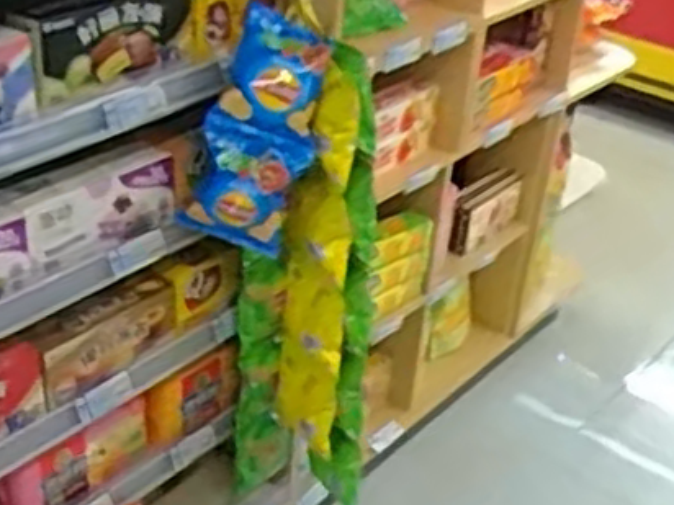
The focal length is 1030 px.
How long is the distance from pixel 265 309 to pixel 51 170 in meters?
0.419

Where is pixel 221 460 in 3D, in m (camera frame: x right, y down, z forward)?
(-0.215, 0.388, 1.896)

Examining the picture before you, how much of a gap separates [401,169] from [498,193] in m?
0.479

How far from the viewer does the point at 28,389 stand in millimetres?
1318

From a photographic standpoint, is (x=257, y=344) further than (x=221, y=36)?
Yes

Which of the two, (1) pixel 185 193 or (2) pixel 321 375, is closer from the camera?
(1) pixel 185 193

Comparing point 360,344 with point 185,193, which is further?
point 360,344

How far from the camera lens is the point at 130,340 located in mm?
1438

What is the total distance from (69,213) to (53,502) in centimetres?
46.3

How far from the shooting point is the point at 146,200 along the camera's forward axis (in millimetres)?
1352

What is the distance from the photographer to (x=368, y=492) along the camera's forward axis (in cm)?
223.3

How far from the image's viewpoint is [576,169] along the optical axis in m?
2.661

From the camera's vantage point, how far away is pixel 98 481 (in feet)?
5.008

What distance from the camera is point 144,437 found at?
159.0cm

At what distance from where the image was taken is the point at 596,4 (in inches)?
99.50

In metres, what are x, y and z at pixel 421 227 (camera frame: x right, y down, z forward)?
(0.157, -0.044, 1.934)

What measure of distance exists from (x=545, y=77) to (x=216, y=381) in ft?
3.279

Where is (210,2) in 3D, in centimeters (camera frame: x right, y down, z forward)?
(-16.7, -32.7, 136.4)

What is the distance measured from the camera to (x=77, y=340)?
1.373 metres

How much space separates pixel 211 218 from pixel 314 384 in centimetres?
33.6

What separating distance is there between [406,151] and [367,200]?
43.7 cm
